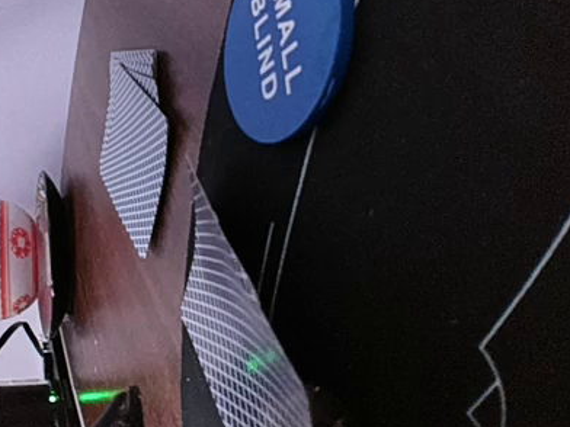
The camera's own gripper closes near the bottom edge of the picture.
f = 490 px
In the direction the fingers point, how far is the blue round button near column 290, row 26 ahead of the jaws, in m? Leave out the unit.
0.042

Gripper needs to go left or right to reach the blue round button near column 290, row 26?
right

